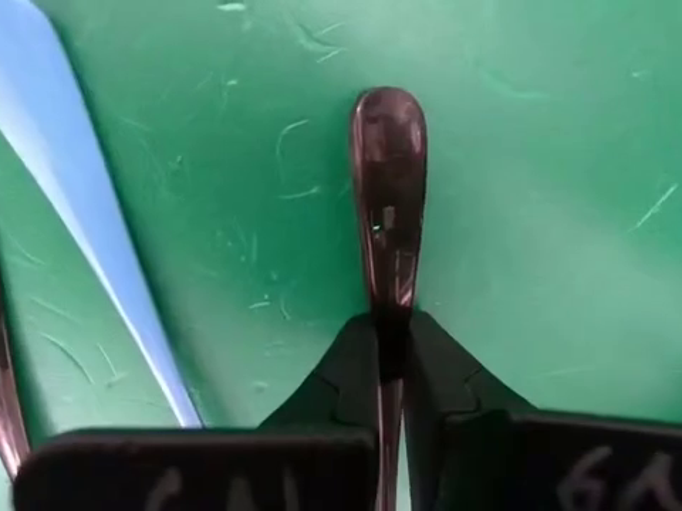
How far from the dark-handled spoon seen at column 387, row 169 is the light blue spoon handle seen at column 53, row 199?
roughly 68 millimetres
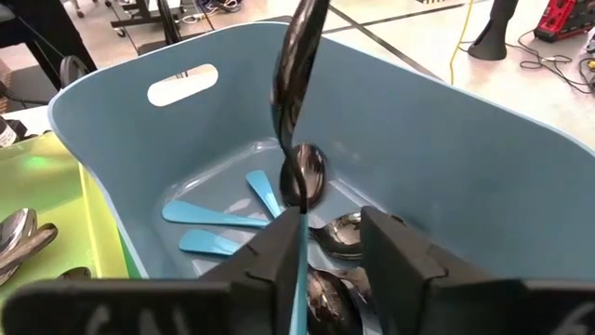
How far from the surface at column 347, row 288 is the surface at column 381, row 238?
roughly 141 millimetres
